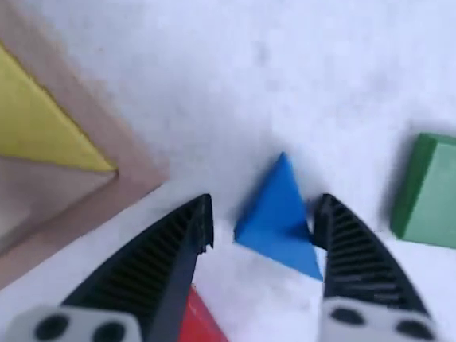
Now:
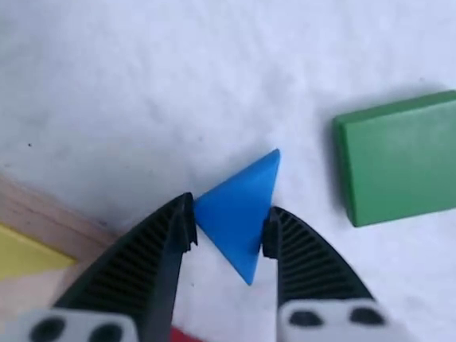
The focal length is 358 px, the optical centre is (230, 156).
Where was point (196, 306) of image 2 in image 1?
hidden
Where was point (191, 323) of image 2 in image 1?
hidden
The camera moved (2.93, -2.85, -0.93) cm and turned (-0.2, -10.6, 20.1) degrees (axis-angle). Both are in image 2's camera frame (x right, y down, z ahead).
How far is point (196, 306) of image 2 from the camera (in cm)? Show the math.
In image 1: hidden, so can't triangulate
Depth by eye ~ 13.7 cm
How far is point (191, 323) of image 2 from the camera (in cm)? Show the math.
In image 1: hidden, so can't triangulate
Depth by eye ~ 14.0 cm
